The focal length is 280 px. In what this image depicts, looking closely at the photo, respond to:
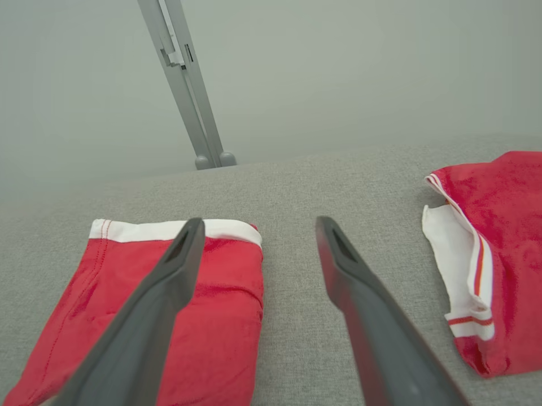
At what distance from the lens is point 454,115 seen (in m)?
0.675

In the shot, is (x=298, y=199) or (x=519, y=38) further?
(x=519, y=38)

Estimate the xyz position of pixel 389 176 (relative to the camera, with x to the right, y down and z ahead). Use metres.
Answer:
(0.142, -0.032, 0.349)

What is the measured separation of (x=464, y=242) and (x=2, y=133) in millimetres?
1037

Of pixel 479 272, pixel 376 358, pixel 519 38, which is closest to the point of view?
pixel 376 358

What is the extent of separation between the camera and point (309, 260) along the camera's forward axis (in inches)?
10.35

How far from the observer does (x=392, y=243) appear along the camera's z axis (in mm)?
269

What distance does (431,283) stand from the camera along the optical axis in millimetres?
233

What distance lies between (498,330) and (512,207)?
0.112 m

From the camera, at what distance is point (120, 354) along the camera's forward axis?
2.22 inches

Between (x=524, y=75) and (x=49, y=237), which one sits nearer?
(x=49, y=237)

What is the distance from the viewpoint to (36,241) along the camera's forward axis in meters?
0.344

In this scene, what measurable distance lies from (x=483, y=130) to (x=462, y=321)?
67.7 cm

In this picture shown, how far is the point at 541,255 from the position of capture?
209 millimetres

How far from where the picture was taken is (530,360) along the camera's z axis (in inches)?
6.95

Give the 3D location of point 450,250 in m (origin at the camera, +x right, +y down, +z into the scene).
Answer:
(0.150, 0.040, 0.245)

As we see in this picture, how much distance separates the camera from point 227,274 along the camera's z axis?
8.35 inches

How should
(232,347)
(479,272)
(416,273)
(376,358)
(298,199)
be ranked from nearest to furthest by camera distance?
(376,358)
(232,347)
(479,272)
(416,273)
(298,199)

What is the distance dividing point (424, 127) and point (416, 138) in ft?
0.097

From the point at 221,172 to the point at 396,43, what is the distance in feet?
1.499

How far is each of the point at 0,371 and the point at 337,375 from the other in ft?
0.926

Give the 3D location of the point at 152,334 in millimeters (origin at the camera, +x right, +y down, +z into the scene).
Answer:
(-28, 31, 64)

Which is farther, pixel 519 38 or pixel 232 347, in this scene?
pixel 519 38
